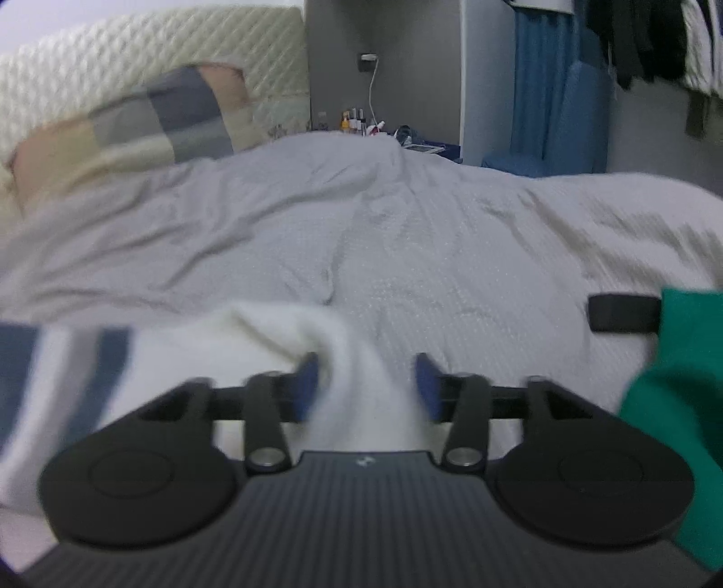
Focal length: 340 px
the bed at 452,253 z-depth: 33.4 centimetres
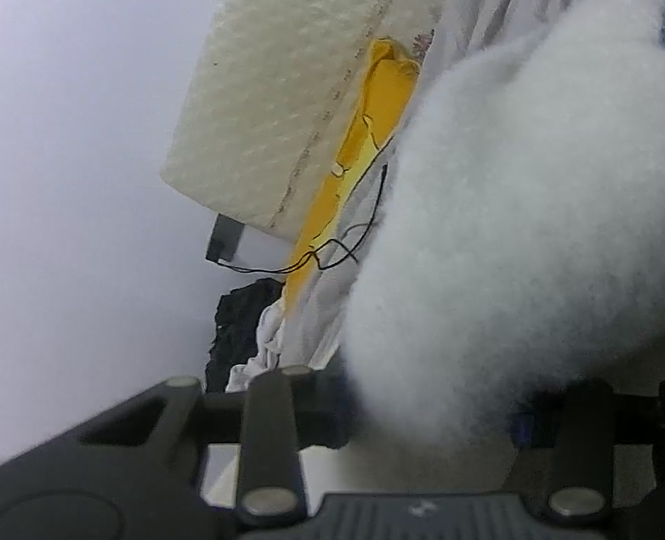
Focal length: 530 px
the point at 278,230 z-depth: 147.9 centimetres
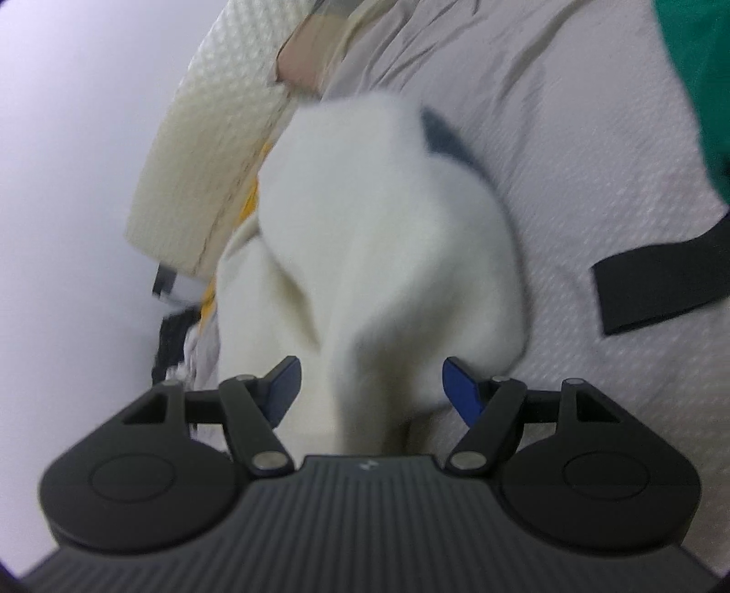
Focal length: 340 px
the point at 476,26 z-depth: 26.6 centimetres
